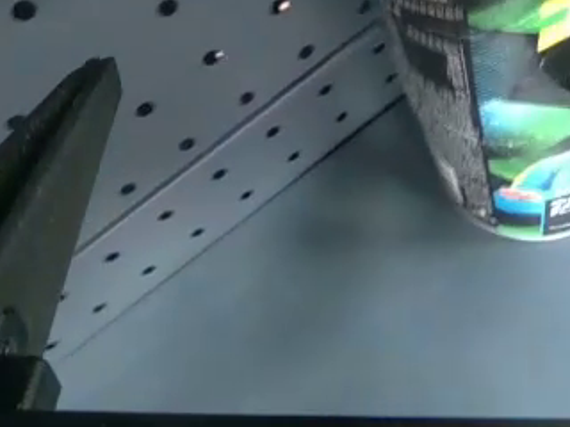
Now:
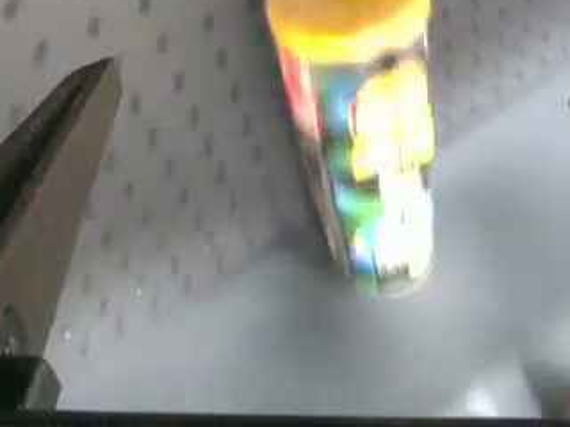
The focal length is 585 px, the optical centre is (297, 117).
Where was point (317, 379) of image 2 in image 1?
[508, 358]
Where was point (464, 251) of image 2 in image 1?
out of view
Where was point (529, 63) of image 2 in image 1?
out of view
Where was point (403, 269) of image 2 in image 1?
out of view
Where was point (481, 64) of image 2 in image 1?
out of view
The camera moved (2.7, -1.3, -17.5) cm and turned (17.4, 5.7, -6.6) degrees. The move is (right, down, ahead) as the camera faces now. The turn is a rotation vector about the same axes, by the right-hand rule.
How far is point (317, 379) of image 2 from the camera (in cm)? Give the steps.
Same point in image 1: (508, 358)
Lens distortion: small
With the camera's turn undone = (508, 358) rotated by (-17.4, -5.7, 6.6) degrees = (435, 617)
Parallax in y = 617 - 379 = 238 px
Pixels from centre = 617 - 117 = 500 px
Depth = (focal length × move down - pixels from centre × move ahead) / parallax = (585 × (-1.3) - 500 × (-17.5)) / 238 = (-760.5 - (-8750)) / 238 = 7989.5 / 238 = 33.6 cm
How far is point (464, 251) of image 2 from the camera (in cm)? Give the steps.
Same point in image 1: out of view, so can't triangulate
Estimated depth ≈ 38.5 cm
